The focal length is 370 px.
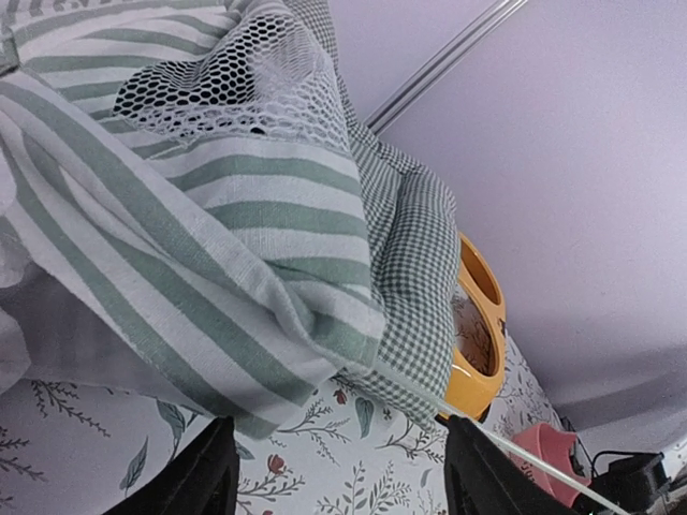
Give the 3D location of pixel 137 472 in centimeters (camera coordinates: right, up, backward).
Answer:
(-9.1, -9.9, -12.7)

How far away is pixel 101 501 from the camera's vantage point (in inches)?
4.20

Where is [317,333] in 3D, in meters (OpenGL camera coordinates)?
(-0.006, -0.022, -0.098)

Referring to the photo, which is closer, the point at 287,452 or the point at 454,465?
the point at 454,465

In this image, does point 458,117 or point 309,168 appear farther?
point 458,117

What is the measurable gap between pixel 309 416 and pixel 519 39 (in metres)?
0.71

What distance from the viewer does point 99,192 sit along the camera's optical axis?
0.09 meters

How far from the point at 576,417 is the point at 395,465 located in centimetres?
59.1

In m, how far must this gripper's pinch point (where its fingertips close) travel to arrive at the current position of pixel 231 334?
0.04

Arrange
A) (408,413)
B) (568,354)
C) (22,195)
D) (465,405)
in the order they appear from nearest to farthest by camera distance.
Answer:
(22,195) → (408,413) → (465,405) → (568,354)

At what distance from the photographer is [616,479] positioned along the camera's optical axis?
14.32 inches

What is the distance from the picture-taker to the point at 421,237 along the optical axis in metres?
0.31

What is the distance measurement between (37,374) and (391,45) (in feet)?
2.02

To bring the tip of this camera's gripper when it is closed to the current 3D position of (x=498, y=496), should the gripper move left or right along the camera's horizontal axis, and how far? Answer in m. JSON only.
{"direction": "right", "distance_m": 0.032}

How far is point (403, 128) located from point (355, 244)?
656 mm

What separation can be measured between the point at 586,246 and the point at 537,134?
221mm

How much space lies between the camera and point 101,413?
132mm

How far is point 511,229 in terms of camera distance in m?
0.63

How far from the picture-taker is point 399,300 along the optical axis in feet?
0.85

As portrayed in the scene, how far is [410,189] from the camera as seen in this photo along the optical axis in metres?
0.38

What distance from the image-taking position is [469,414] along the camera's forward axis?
0.34m

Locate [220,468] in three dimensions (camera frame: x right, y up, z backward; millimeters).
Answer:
(-31, -56, -80)

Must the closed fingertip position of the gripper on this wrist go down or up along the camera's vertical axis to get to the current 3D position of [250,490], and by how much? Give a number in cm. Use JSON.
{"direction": "down", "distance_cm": 7.2}

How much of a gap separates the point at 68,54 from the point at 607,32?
2.558ft

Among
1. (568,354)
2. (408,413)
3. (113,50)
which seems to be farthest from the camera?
(568,354)

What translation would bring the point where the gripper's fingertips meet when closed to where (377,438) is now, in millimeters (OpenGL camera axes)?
(27, -85, -152)

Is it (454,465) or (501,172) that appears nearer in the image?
(454,465)
